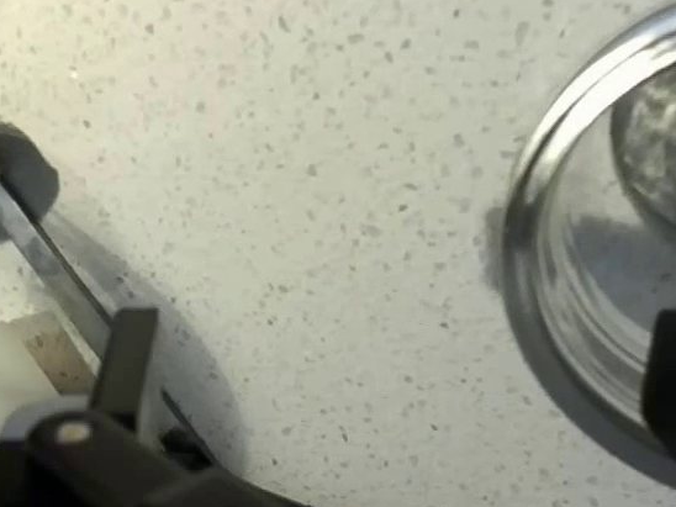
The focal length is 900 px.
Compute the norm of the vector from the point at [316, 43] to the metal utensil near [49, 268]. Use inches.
~5.3 in
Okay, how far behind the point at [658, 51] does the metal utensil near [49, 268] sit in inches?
4.2 in farther.
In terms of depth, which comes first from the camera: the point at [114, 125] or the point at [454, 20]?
That's the point at [454, 20].
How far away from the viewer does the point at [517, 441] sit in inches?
Its depth is about 10.8 in.
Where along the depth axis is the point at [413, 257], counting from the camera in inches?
The depth is 10.1 in.
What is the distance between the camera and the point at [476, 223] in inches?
Estimated at 9.6 in.
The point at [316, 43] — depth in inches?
Around 9.2 in.
